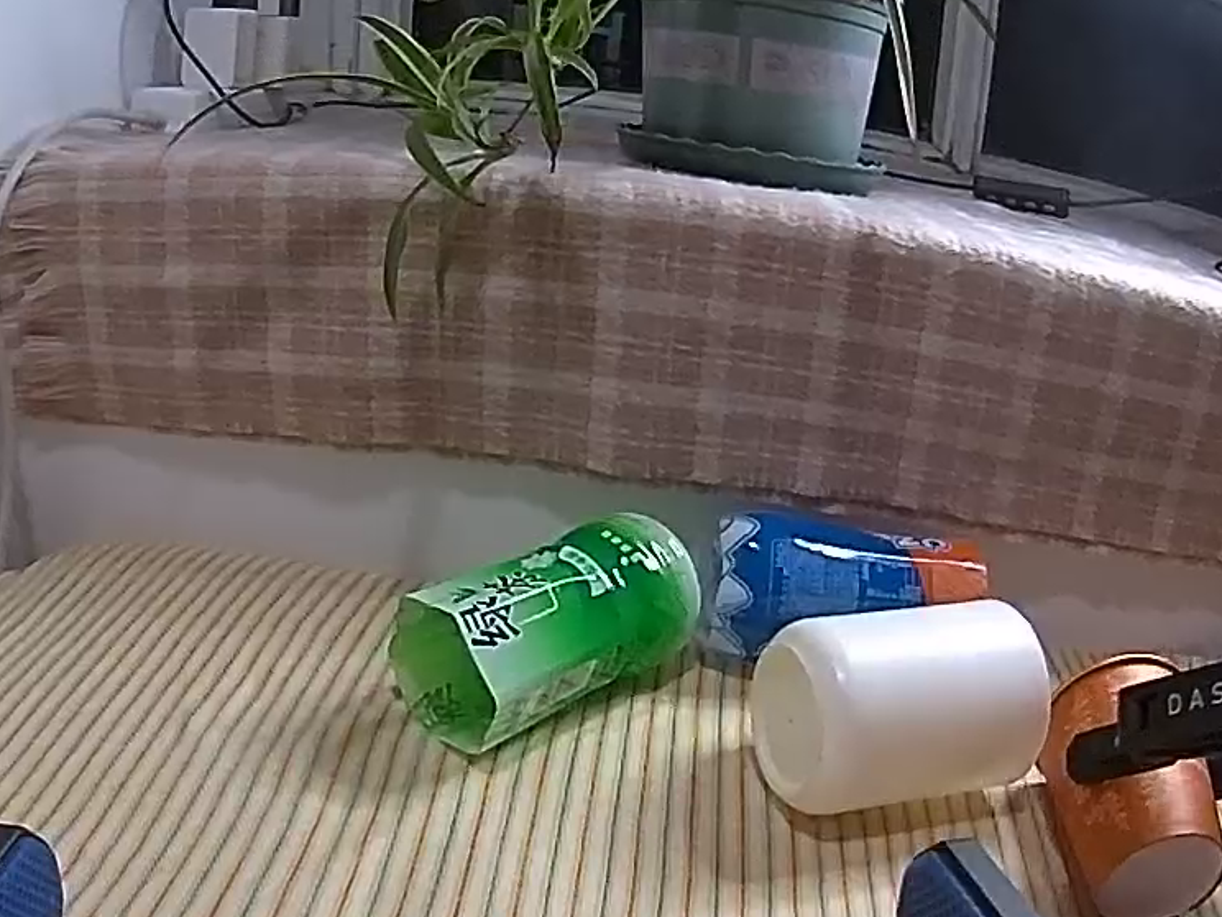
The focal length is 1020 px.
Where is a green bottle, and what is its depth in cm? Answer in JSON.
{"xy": [488, 653], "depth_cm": 35.0}
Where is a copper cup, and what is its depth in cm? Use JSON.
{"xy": [1137, 838], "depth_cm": 28.0}
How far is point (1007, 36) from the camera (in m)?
0.96
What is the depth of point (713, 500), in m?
0.46
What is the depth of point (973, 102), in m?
1.00
